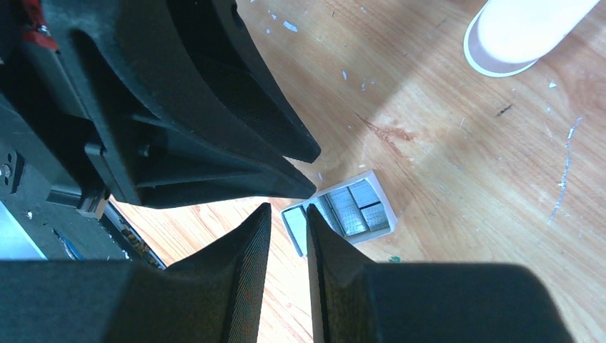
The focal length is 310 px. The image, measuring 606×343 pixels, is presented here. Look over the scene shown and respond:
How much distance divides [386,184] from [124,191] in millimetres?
116

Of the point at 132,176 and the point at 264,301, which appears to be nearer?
the point at 132,176

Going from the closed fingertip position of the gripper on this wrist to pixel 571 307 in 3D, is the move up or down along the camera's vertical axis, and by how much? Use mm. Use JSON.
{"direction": "down", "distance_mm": 40}

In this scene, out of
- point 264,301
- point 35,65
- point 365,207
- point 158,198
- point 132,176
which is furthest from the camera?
point 264,301

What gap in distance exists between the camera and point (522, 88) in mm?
120

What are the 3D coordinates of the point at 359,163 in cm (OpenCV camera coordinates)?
(3.0, -0.3, 15.7)

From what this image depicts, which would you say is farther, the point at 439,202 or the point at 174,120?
the point at 439,202

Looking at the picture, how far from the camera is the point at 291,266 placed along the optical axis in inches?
7.66

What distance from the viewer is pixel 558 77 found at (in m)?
0.11

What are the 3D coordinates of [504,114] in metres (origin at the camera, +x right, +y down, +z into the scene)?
(0.084, -0.022, 0.125)

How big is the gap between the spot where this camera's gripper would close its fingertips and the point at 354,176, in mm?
39

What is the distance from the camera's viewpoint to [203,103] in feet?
0.28

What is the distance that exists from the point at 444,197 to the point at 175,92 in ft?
0.41

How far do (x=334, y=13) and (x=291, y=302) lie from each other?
173 millimetres

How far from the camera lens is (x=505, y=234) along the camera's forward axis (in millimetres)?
136

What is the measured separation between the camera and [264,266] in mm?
126

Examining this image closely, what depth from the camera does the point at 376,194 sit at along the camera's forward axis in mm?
149

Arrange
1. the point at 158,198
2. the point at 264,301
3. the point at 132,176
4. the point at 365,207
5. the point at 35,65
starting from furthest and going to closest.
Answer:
the point at 264,301 > the point at 365,207 > the point at 158,198 > the point at 132,176 > the point at 35,65

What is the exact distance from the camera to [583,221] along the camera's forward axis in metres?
0.12

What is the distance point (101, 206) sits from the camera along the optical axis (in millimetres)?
117

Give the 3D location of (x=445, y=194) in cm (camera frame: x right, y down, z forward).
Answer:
(6.8, 1.2, 14.3)

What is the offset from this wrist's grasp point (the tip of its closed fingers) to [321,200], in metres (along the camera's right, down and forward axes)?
(0.017, -0.004, 0.011)

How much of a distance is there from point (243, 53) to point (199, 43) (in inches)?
0.63

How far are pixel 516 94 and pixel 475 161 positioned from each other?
0.03 metres

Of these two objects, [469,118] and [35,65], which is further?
[469,118]

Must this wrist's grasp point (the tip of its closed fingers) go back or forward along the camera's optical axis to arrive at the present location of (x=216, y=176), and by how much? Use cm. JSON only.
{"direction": "back", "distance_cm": 3.0}

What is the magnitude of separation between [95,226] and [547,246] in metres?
0.34
